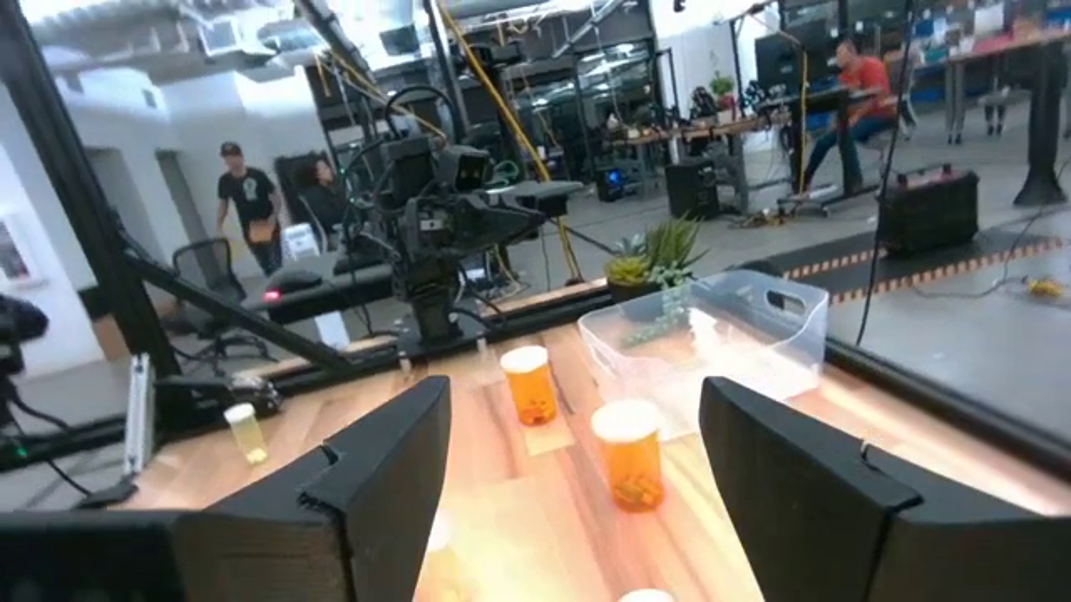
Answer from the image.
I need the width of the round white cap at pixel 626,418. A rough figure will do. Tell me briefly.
About 5 centimeters, judging by the image.
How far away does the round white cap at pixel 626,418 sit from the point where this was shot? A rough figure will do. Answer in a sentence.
I'd say 38 centimeters.
